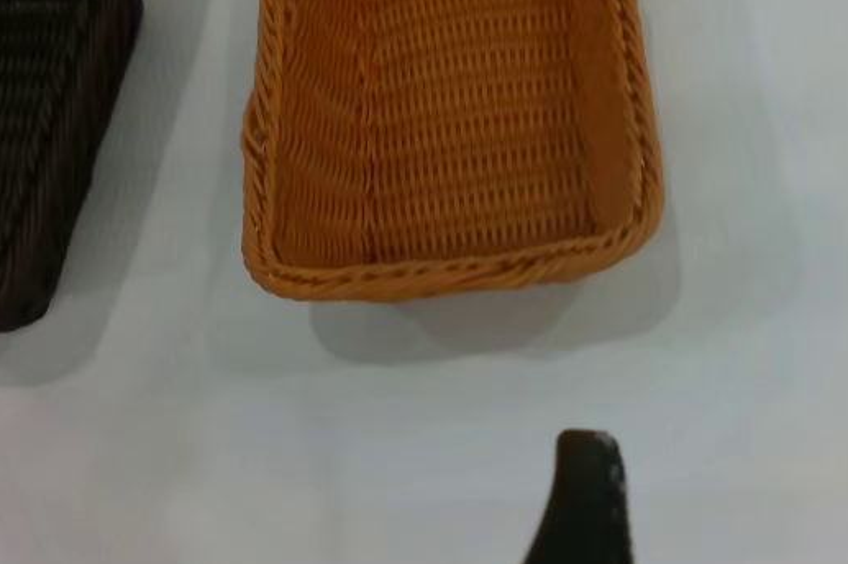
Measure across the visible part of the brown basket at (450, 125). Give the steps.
Physical size ≈ 19.8 cm
Opposite edges: (258, 63), (643, 63)
Size in the image = 643 − 258 = 385 px
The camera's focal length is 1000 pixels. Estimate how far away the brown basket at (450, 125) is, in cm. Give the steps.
Depth = focal length × physical size ÷ size in the image = 1000 × 19.8 ÷ 385 = 51.4 cm
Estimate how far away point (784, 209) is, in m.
0.519
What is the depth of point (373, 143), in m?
0.574
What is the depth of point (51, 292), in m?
0.572
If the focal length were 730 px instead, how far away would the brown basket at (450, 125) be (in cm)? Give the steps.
Depth = focal length × physical size ÷ size in the image = 730 × 19.8 ÷ 385 = 37.5 cm
